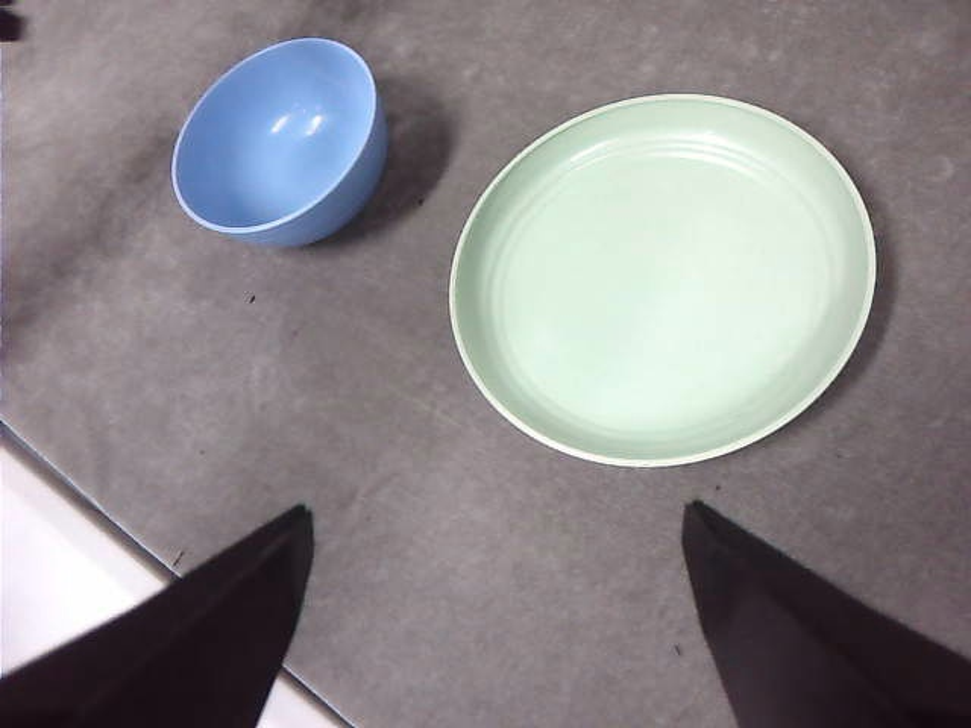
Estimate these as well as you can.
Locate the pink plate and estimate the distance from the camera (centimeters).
Not visible

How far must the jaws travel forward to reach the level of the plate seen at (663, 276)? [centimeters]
24.4 cm

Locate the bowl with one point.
(276, 140)

